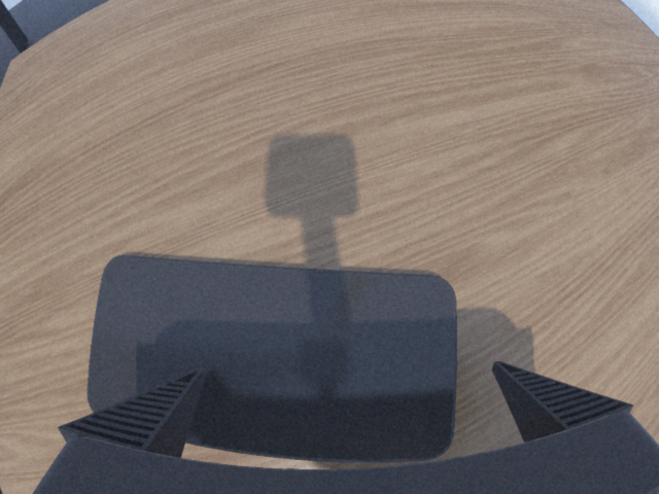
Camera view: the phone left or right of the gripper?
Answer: Left.
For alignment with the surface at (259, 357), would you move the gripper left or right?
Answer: Left.
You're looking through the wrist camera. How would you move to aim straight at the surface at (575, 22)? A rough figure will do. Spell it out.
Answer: Right twenty-six centimetres, up twenty-four centimetres.
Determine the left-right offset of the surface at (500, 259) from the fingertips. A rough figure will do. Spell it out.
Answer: Right seven centimetres.
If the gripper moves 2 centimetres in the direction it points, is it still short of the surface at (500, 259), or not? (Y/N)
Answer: Y.
